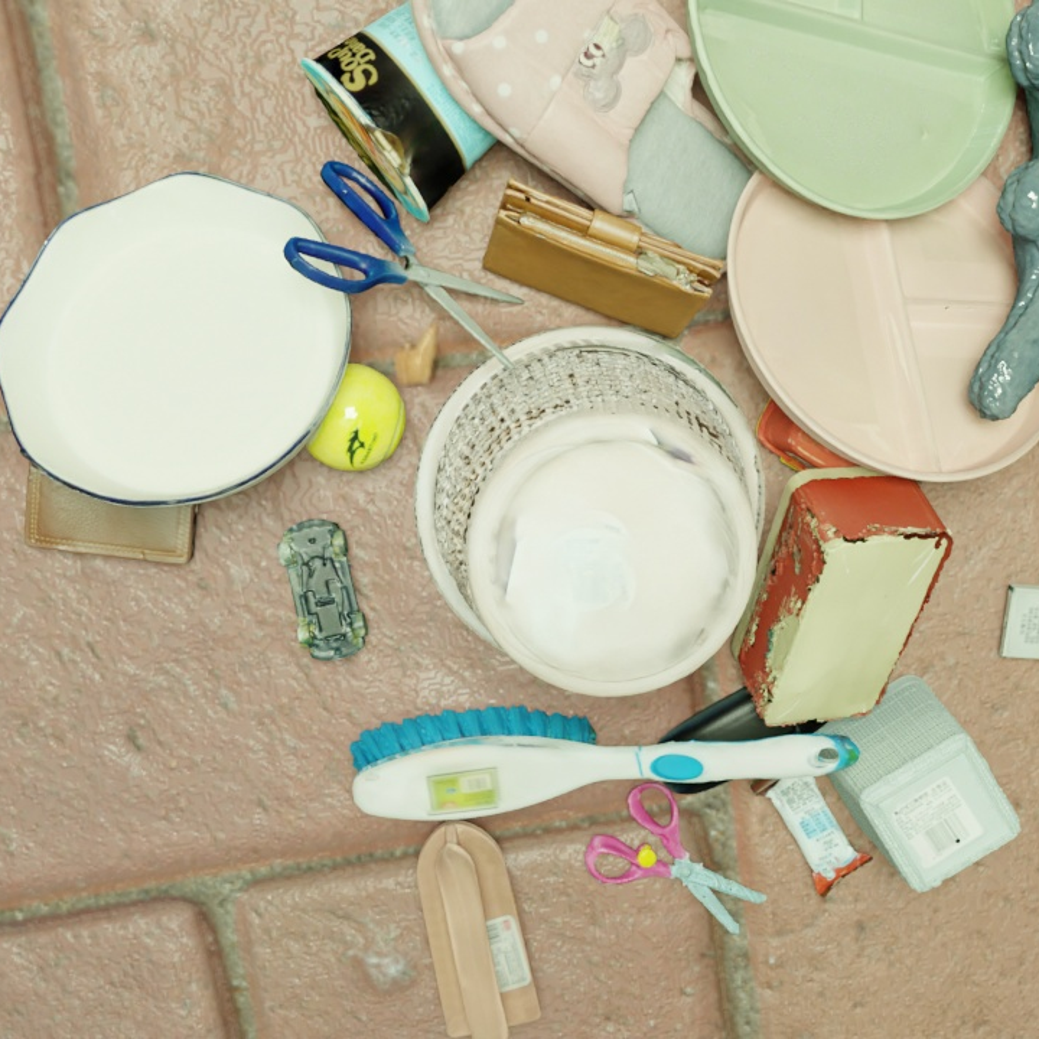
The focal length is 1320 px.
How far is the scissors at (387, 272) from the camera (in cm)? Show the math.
Edge pixels: (284, 252), (508, 359)
Real span across the line of sight ≈ 14.5 cm
Span in pixels = √((508 - 284)² + (359 - 252)²) = 248 px
Depth = focal length × real span / span in pixels = 1320 × 14.5 / 248 = 77.2 cm
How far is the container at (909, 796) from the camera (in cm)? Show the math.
Edge pixels: (891, 683), (997, 850)
Real span across the line of sight ≈ 12.7 cm
Span in pixels = √((997 - 891)² + (850 - 683)²) = 198 px
Depth = focal length × real span / span in pixels = 1320 × 12.7 / 198 = 84.7 cm
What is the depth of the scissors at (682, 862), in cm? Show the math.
Edge pixels: (629, 792), (763, 903)
Real span across the line of sight ≈ 11.8 cm
Span in pixels = √((763 - 629)² + (903 - 792)²) = 174 px
Depth = focal length × real span / span in pixels = 1320 × 11.8 / 174 = 89.5 cm
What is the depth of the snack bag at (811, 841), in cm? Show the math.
Edge pixels: (755, 784), (830, 888)
Real span across the line of sight ≈ 8.7 cm
Span in pixels = √((830 - 755)² + (888 - 784)²) = 128 px
Depth = focal length × real span / span in pixels = 1320 × 8.7 / 128 = 89.7 cm
